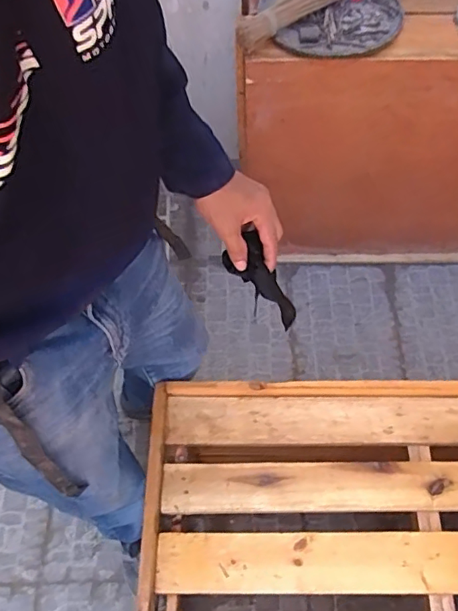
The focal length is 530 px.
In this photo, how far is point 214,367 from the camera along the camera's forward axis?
1.411 m

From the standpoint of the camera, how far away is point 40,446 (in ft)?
1.955

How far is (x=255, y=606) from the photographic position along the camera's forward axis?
106.9cm

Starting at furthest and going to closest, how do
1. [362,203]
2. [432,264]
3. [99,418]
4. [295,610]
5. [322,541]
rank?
1. [432,264]
2. [362,203]
3. [295,610]
4. [322,541]
5. [99,418]

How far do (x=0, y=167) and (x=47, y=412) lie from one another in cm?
36.6

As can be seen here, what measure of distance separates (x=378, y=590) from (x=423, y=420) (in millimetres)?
301

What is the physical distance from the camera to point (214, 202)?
22.54 inches

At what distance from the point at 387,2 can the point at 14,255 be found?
1114 millimetres

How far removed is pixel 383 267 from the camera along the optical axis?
5.083ft

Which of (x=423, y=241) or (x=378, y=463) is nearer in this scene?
(x=378, y=463)

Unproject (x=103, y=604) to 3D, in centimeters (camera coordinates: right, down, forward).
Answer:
(-27.5, 65.6, 109.4)

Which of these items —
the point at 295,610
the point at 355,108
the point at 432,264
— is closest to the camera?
the point at 295,610

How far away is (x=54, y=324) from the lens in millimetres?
479

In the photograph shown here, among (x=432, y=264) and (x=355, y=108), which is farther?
(x=432, y=264)

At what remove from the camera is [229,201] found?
57.6 centimetres

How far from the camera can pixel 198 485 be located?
2.829 ft

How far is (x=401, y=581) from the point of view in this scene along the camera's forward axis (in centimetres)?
76.4

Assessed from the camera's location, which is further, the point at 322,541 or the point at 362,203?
the point at 362,203

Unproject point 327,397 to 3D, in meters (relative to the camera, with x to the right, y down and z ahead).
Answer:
(0.181, 0.171, 0.939)

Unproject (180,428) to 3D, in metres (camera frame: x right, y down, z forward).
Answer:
(-0.085, 0.220, 0.913)

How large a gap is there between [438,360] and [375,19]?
2.660 ft

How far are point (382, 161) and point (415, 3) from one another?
1.057ft

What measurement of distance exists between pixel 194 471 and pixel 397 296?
89.2 centimetres
